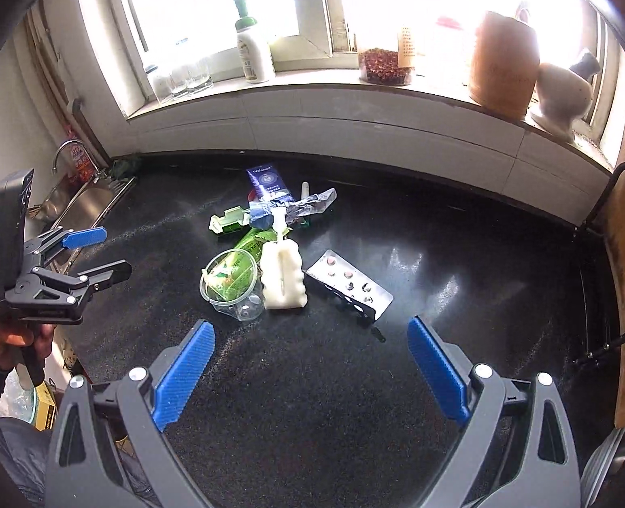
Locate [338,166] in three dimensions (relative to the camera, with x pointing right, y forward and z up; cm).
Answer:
(4.4, 39.7, 14.7)

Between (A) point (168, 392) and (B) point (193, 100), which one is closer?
(A) point (168, 392)

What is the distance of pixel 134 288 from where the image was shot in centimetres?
35.5

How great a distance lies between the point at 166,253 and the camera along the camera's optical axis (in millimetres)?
389

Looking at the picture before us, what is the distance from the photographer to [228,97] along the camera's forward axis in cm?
36.4

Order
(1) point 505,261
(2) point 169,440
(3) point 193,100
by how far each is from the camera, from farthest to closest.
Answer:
(3) point 193,100 > (1) point 505,261 > (2) point 169,440

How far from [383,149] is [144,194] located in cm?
57.2

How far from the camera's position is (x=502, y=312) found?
25.1 cm

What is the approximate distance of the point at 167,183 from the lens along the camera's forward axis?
20.61 inches

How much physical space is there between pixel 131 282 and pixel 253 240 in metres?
0.27

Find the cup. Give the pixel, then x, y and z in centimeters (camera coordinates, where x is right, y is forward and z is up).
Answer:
[231,285], at (-10.0, 29.5, -3.9)

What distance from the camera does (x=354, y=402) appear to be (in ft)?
0.75

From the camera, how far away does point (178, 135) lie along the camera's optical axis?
488mm

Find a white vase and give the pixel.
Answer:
(561, 95)

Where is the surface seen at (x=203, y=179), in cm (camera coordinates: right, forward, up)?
(-24.3, 49.9, 16.6)

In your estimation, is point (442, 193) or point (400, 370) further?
point (442, 193)

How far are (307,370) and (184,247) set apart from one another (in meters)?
0.29

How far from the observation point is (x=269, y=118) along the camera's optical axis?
15.04 inches

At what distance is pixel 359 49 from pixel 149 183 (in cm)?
59.5
